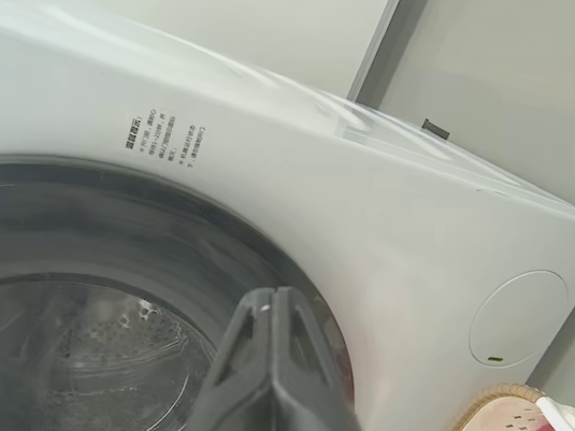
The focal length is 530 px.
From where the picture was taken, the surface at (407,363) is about 0.49 m away.
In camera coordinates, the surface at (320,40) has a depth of 1.03 m.
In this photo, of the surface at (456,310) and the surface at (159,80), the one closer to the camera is the surface at (159,80).
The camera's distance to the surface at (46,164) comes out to 0.35 m.
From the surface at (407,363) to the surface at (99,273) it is 0.29 m.
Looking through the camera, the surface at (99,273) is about 0.40 m away.
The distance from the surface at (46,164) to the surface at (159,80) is 0.09 m.
